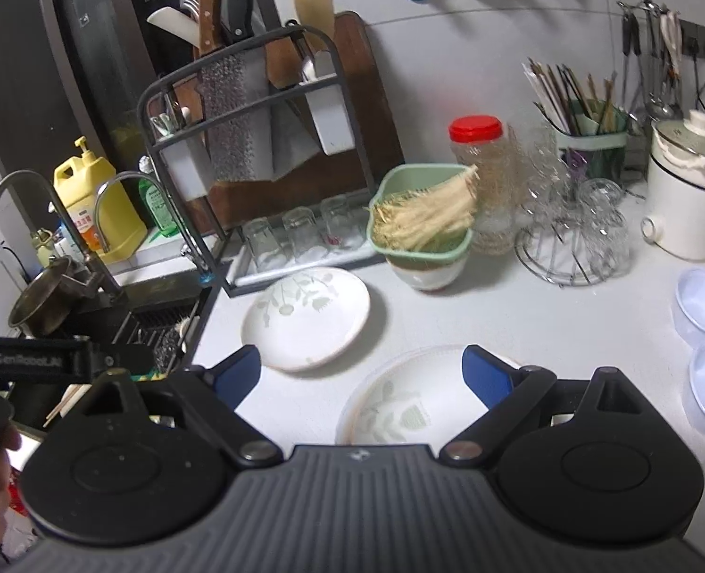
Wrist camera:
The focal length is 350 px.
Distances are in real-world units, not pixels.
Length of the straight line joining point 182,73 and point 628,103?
77.8 centimeters

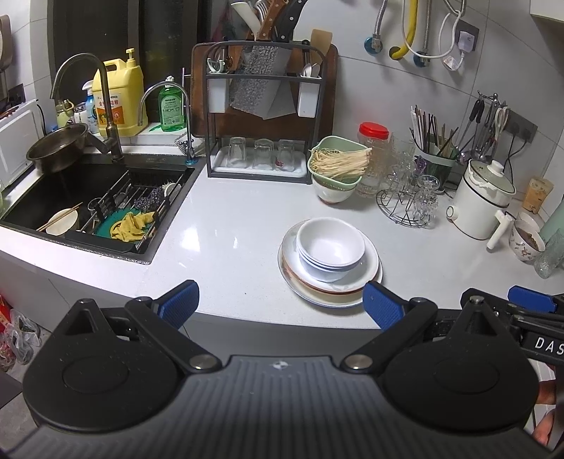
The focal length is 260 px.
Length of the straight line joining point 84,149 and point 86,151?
2.5 centimeters

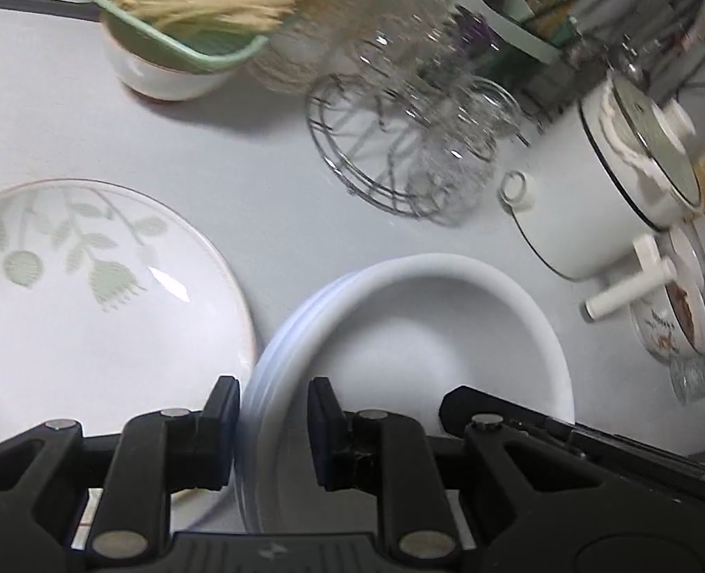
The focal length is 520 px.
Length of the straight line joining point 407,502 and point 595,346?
55.3 centimeters

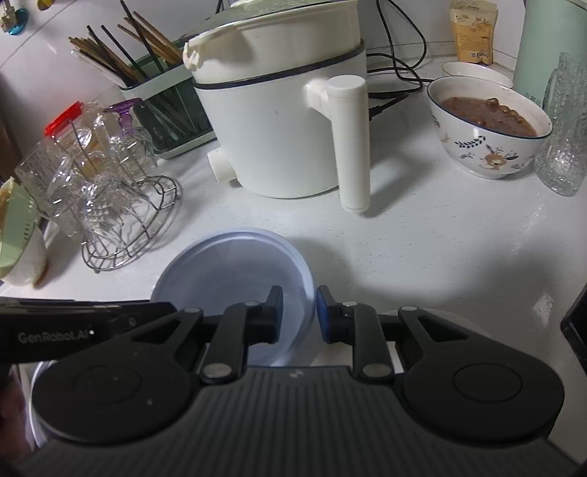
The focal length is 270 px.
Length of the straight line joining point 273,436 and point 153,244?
28.7 centimeters

